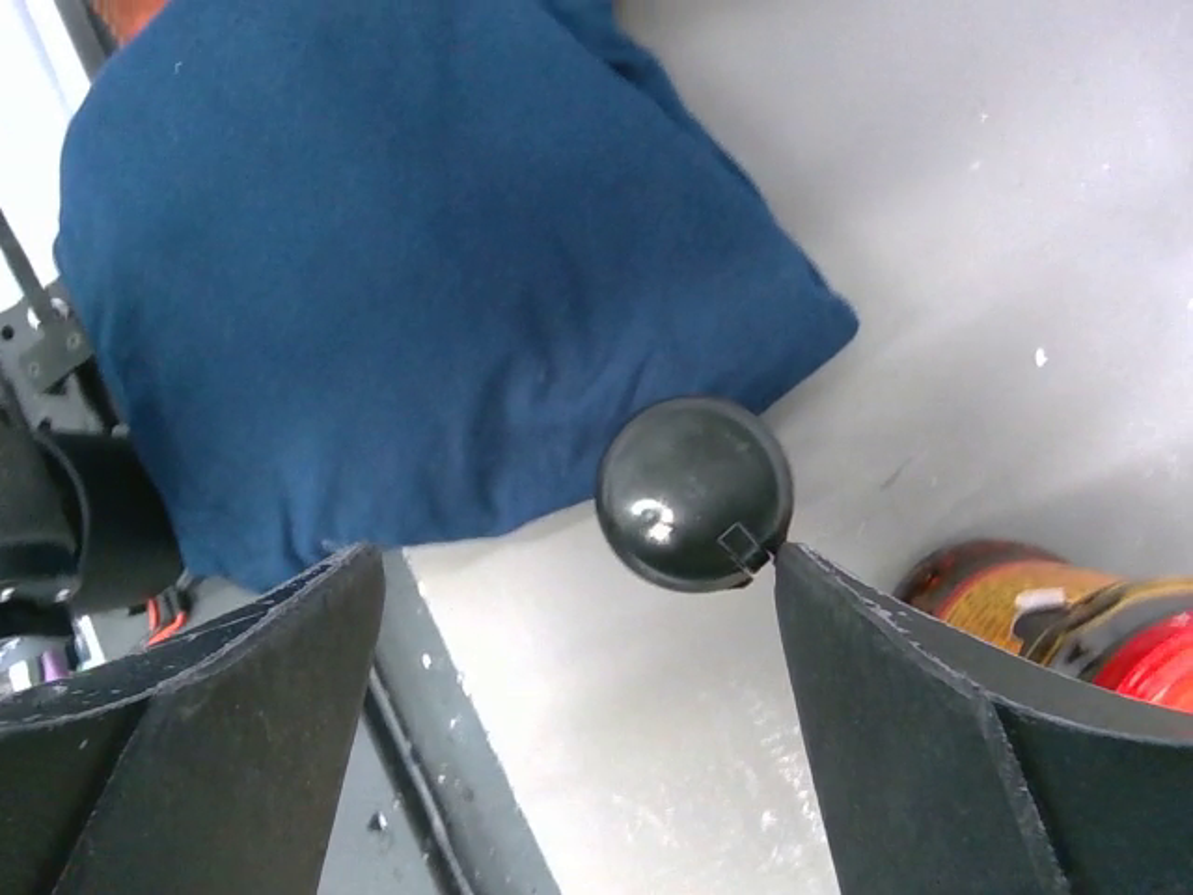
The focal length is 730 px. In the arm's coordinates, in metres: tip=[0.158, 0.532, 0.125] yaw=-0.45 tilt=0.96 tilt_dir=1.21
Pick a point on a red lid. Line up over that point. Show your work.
Red lid: pixel (1149, 670)
Spot straight below the gripper: (621, 535)
Gap right in the image ≈ 0.093 m
Gap up in the image ≈ -0.016 m
Image right, in the arm's axes = (cos(yaw), sin(yaw)) = (cos(-0.45), sin(-0.45)) = (0.900, -0.435)
Image up, in the arm's axes = (-sin(yaw), cos(yaw)) = (0.435, 0.900)
Move = gap right × image right + gap up × image up = 0.093 × (0.900, -0.435) + (-0.016) × (0.435, 0.900) = (0.077, -0.055) m
Target = tip + move = (0.158, 0.532) + (0.077, -0.055) = (0.235, 0.477) m
Distance to move = √(0.077² + (-0.055)²) = 0.095 m
Lined up to begin with (within 0.02 m)? 0.095 ≥ 0.02, so no
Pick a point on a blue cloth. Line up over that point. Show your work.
Blue cloth: pixel (392, 250)
Spot straight below the gripper: (621, 535)
Gap right in the image ≈ -0.060 m
Gap up in the image ≈ 0.081 m
Image right, in the arm's axes = (cos(yaw), sin(yaw)) = (cos(-0.45), sin(-0.45)) = (0.900, -0.435)
Image up, in the arm's axes = (-sin(yaw), cos(yaw)) = (0.435, 0.900)
Move = gap right × image right + gap up × image up = -0.060 × (0.900, -0.435) + 0.081 × (0.435, 0.900) = (-0.019, 0.099) m
Target = tip + move = (0.158, 0.532) + (-0.019, 0.099) = (0.139, 0.631) m
Distance to move = √((-0.019)² + 0.099²) = 0.101 m
Lined up to begin with (within 0.02 m)? 0.101 ≥ 0.02, so no
